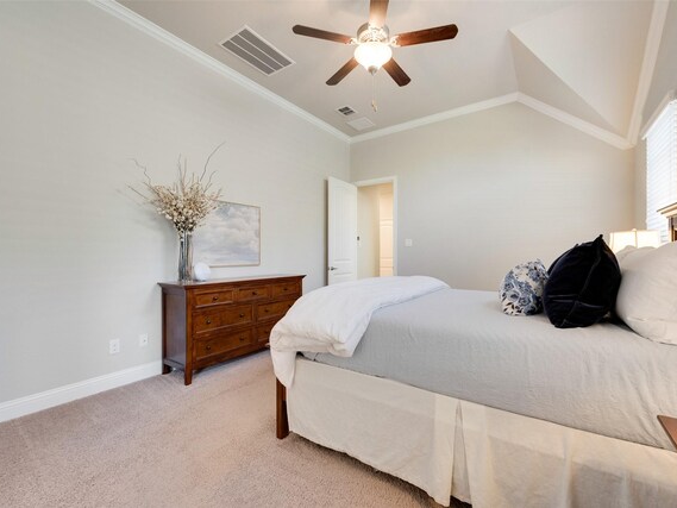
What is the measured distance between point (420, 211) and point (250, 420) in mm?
3375

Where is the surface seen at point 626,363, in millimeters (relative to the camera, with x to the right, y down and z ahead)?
(941, 357, 914)

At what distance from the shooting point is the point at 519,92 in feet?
11.2

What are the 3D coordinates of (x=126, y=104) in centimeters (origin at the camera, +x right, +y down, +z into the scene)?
(-176, -125, 257)

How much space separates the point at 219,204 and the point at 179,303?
1.11m

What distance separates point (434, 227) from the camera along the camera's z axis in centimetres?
412

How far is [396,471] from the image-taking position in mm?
1322

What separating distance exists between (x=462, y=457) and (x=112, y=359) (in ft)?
8.70

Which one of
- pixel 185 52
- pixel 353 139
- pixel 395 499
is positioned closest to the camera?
pixel 395 499

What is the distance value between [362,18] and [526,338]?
8.89 ft

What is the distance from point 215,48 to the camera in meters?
2.92

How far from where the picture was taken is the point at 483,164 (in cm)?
375

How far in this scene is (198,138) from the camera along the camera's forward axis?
3038 mm

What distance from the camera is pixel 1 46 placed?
202 cm

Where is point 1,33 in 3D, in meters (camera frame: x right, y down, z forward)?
(-2.16, -1.42, 2.02)

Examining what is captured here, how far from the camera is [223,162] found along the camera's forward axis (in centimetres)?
323

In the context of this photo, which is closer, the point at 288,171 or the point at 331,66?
the point at 331,66

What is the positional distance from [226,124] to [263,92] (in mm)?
695

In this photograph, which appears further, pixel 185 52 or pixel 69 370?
pixel 185 52

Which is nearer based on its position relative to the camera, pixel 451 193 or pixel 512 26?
pixel 512 26

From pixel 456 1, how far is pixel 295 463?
3325mm

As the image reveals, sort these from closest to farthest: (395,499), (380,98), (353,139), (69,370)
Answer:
(395,499) < (69,370) < (380,98) < (353,139)

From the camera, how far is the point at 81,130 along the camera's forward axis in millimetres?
2331
